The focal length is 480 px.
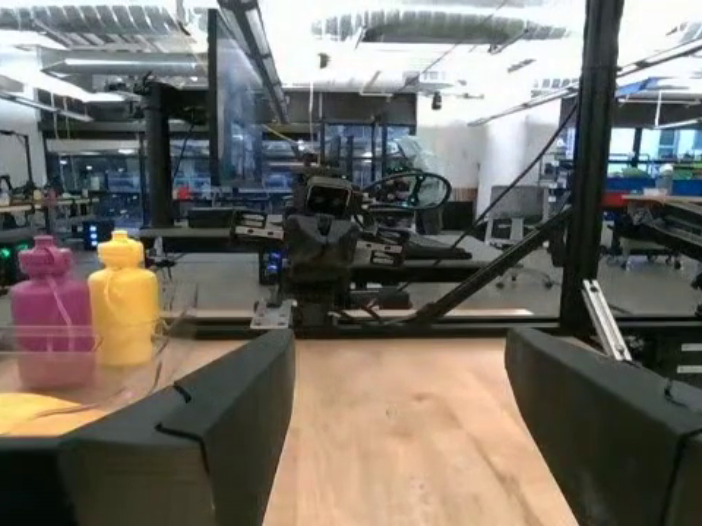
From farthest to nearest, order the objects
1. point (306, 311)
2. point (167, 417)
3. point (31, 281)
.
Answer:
point (306, 311) > point (31, 281) > point (167, 417)

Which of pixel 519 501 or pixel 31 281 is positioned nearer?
pixel 519 501

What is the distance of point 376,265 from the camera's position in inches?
41.84

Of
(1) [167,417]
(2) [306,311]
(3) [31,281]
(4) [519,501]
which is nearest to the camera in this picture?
(1) [167,417]

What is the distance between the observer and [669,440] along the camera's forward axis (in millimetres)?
60

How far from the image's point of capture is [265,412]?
0.269 ft

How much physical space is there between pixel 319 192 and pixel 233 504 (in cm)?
61.0

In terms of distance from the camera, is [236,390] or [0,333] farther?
[0,333]

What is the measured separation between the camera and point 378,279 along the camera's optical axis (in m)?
1.071

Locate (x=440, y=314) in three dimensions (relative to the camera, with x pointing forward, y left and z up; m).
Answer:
(0.788, -0.149, -0.086)

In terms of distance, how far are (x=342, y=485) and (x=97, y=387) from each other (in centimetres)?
34.9

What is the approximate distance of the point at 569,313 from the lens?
30.61 inches

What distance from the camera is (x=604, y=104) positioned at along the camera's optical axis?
2.333ft

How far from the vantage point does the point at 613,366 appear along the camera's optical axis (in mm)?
79

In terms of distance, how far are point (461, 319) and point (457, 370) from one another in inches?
6.89

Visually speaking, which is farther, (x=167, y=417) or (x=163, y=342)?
(x=163, y=342)

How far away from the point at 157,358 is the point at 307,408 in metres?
0.243

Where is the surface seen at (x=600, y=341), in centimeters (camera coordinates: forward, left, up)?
(73.4, -38.5, -12.1)

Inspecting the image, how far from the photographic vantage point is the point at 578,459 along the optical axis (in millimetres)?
80

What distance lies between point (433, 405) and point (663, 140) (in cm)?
537.9

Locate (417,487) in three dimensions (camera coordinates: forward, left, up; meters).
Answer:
(0.390, -0.055, -0.186)

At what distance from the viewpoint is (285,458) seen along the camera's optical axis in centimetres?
43.3

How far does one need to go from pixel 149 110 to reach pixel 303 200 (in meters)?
0.618
